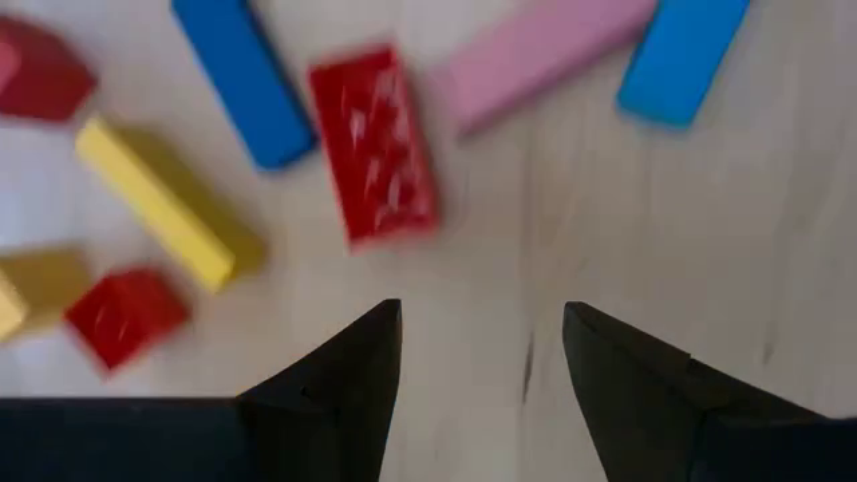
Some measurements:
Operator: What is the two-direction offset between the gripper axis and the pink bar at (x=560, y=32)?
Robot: right 1.2 inches, up 2.9 inches
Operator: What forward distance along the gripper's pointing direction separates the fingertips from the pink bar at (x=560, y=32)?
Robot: about 2.3 inches
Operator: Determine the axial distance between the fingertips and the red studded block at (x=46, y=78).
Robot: about 2.9 inches
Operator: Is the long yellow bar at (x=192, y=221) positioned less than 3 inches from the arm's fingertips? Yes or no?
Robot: no
